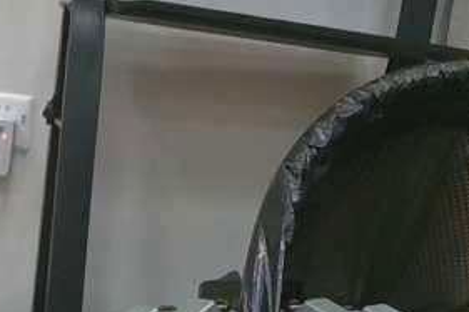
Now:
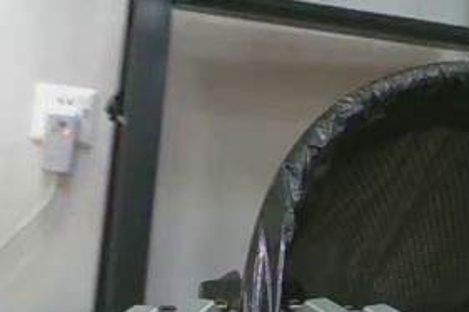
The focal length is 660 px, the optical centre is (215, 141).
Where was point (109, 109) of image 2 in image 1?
[46, 114]
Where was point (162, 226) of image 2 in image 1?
[99, 226]
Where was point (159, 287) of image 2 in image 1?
[99, 287]
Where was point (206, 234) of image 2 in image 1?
[142, 233]
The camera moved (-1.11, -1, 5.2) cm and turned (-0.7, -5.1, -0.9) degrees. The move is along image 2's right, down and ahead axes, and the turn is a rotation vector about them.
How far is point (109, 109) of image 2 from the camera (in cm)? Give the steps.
Same point in image 1: (46, 114)
Lens distortion: small
With the camera's turn undone = (46, 114) rotated by (0.7, 5.1, 0.9) degrees = (108, 104)
Parallax in y = 104 − 109 = -5 px, too small to triangulate
Depth ≈ 82.5 cm
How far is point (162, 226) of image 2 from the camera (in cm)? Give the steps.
Same point in image 1: (99, 226)
Lens distortion: small
With the camera's turn undone = (99, 226) rotated by (0.7, 5.1, 0.9) degrees = (158, 216)
Parallax in y = 216 − 226 = -10 px
Pixels from centre = 216 − 141 = 75 px
Depth = (focal length × move down − pixels from centre × move ahead) / parallax = (660 × (-1) − 75 × 5.2) / (-10) = (-660 − 390) / (-10) = -1050 / (-10) = 105.0 cm
